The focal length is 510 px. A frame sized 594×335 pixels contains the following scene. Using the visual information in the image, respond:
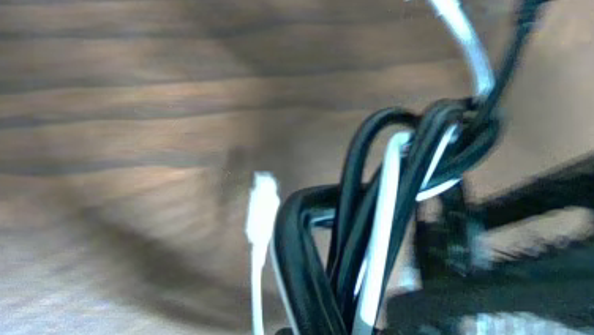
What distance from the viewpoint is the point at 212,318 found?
0.675ft

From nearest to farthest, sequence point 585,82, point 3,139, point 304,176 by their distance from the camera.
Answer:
point 3,139 < point 304,176 < point 585,82

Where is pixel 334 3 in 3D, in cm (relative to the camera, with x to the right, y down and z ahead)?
(2.0, -8.6, 26.9)

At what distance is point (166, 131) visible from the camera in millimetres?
205

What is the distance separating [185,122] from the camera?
21.0 cm

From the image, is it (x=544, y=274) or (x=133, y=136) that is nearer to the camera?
(x=544, y=274)

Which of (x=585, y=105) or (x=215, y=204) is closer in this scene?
(x=215, y=204)

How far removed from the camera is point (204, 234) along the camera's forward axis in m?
0.208

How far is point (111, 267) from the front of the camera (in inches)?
7.30

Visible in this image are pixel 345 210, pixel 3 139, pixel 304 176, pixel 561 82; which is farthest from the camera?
pixel 561 82

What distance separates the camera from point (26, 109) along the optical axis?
0.176 metres

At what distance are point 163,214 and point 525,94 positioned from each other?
303 mm

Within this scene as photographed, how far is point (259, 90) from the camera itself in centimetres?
23.4

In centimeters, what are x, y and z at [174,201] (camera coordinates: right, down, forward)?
(-4.7, 1.3, 20.3)

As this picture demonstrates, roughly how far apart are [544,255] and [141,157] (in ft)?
0.471

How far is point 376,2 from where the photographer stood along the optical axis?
0.952 feet

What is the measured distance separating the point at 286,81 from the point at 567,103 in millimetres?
305

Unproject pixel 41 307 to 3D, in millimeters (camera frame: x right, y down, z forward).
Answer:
(-82, 45, 171)

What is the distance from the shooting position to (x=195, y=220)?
0.678 feet

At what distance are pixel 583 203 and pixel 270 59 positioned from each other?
14.7 centimetres

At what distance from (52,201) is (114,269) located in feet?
0.102

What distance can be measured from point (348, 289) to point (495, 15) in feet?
1.113

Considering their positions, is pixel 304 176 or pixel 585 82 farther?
pixel 585 82
